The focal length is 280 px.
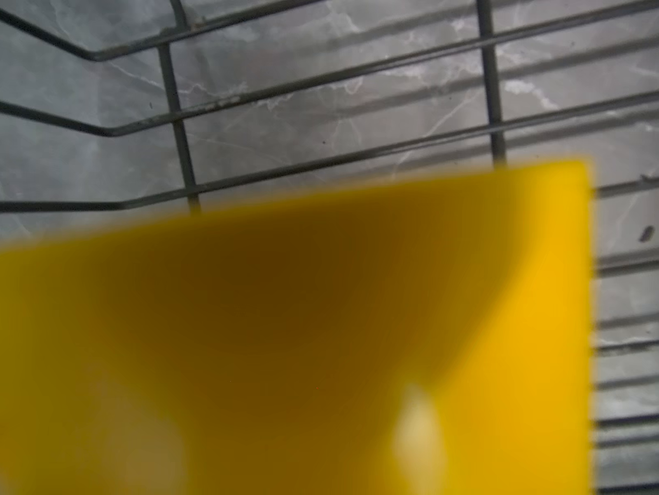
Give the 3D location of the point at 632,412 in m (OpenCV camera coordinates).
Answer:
(0.131, 0.066, 0.122)

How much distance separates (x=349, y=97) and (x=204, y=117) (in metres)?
0.063

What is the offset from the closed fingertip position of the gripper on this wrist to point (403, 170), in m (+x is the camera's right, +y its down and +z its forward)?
(0.034, -0.082, 0.024)

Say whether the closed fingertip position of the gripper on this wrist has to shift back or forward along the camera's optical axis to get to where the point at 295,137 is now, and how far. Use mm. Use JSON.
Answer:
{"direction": "forward", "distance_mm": 25}

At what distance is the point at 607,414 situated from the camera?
0.403 ft

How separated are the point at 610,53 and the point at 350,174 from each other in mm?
109

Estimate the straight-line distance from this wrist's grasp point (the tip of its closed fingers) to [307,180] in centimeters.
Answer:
8.3

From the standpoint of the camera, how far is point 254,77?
11.7 cm

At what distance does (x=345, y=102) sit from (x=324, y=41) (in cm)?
2.4

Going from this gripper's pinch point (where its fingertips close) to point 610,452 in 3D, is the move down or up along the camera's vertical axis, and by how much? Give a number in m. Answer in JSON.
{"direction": "down", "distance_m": 0.032}

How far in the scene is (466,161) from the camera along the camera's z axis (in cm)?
11.6

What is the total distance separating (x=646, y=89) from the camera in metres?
0.112

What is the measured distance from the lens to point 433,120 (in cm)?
11.6

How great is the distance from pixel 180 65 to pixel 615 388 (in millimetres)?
227

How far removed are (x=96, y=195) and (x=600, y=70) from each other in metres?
0.218

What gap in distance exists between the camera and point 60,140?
0.123m

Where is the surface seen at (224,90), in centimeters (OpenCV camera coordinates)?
(-4.5, -6.3, 11.8)

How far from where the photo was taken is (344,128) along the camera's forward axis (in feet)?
0.385

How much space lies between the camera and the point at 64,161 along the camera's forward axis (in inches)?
4.89

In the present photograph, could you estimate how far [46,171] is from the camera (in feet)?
0.410

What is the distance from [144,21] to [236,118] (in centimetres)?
5.5

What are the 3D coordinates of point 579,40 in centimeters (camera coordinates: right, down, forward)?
(9.7, -7.5, 11.1)
